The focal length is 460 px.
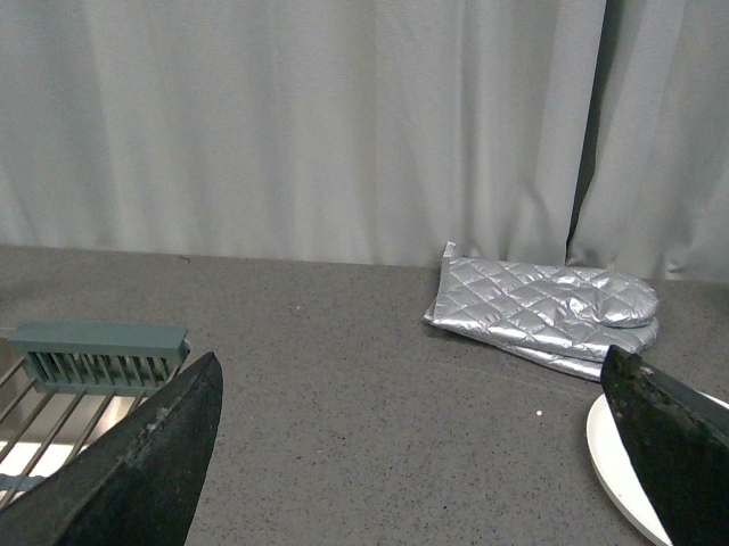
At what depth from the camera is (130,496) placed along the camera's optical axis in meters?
0.066

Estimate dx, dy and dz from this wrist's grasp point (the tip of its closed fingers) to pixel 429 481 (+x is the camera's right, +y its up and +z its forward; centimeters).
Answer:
(4.4, -14.9, 27.4)

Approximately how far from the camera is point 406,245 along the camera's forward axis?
25.18 inches

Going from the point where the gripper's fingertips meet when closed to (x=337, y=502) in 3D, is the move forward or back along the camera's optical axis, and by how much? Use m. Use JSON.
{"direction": "forward", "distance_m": 0.256}

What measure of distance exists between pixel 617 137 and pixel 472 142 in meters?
0.166

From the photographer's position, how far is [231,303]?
1.891ft

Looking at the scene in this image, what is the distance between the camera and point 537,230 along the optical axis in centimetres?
61.3

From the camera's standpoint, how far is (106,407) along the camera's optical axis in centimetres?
46.5

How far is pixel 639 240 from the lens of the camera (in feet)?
2.079

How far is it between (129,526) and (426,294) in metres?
0.550

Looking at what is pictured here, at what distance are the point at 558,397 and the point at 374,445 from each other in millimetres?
200

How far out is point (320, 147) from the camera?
22.68 inches

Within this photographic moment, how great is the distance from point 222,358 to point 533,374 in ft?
1.105

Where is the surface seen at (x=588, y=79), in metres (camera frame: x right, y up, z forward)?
(0.249, 0.223, 0.500)

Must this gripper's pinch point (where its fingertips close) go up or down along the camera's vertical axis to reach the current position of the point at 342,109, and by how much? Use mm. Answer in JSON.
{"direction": "up", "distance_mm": 224}

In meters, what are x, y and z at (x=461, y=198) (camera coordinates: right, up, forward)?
(0.131, 0.109, 0.610)

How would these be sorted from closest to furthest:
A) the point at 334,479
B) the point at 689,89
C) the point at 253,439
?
the point at 334,479 < the point at 253,439 < the point at 689,89

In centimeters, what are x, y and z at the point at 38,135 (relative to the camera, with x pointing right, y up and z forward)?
(-43.0, 19.0, 59.4)

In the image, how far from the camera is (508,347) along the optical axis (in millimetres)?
506

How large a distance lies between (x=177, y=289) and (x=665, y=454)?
1.962 ft

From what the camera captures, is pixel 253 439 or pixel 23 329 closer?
pixel 253 439

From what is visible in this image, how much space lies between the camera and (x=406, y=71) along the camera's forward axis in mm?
518

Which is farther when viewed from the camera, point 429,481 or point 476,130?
point 476,130

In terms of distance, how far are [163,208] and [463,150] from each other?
41.8 centimetres

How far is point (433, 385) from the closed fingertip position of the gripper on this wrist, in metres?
0.383

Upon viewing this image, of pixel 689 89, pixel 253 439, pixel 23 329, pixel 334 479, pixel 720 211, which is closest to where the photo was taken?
pixel 334 479

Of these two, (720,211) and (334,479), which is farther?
(720,211)
